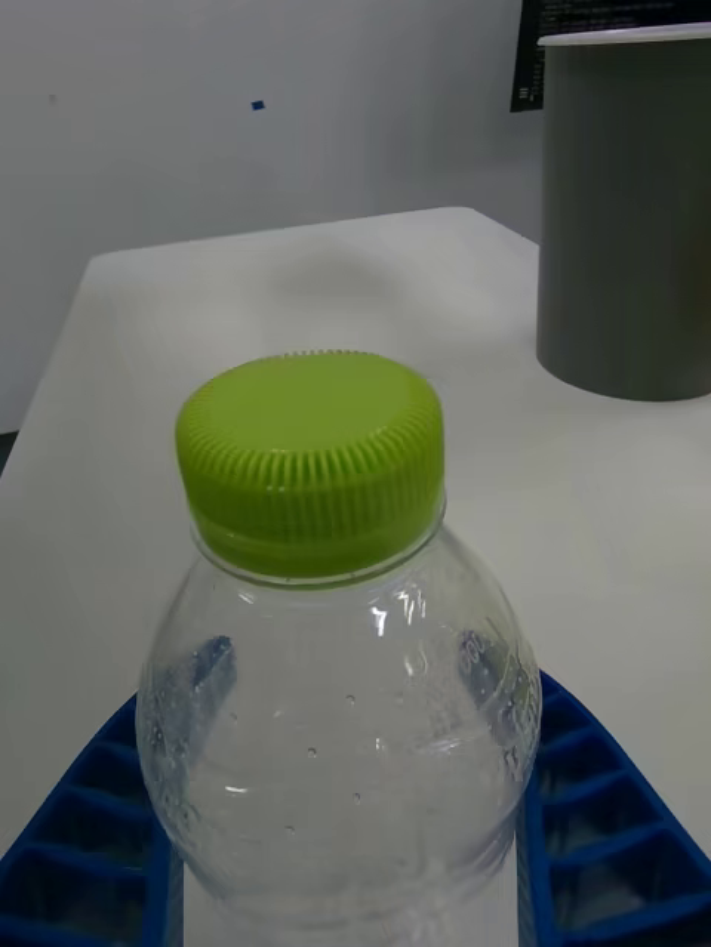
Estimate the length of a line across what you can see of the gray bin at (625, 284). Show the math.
True size ~ 23.3 cm
Opposite edges: (624, 31), (624, 397)
Apparent size = 397 - 31 = 366 px
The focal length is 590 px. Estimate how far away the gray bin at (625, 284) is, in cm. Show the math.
Distance = focal length * true size / apparent size = 590 * 23.3 / 366 = 37.6 cm
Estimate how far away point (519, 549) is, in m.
0.33
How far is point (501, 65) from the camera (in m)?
1.62
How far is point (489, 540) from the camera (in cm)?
34.0
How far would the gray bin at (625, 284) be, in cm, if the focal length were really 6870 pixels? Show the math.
Distance = focal length * true size / apparent size = 6870 * 23.3 / 366 = 437.4 cm
